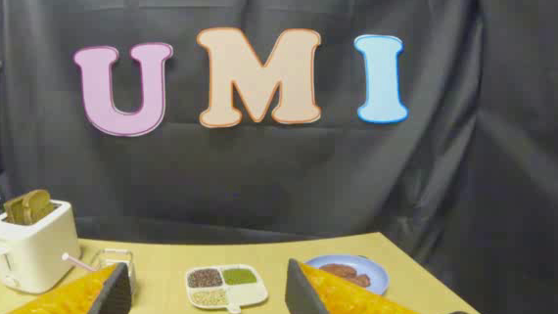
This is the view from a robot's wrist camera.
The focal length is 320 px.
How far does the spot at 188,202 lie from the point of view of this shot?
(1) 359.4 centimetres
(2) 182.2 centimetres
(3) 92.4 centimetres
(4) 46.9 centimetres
3
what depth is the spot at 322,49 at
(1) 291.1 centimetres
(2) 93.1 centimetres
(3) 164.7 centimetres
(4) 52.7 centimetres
2
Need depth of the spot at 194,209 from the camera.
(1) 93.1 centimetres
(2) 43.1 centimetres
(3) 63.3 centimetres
1
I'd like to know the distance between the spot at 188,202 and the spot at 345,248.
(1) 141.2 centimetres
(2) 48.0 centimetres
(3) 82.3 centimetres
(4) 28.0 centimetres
2
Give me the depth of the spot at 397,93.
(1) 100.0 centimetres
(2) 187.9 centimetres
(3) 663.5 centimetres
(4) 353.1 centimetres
1
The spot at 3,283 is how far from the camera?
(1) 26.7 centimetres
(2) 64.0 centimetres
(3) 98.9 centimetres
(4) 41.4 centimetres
4
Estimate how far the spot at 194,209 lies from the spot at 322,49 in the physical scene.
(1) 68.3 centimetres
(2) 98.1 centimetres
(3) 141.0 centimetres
1
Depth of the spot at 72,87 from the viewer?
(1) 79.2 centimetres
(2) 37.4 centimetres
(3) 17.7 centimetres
1
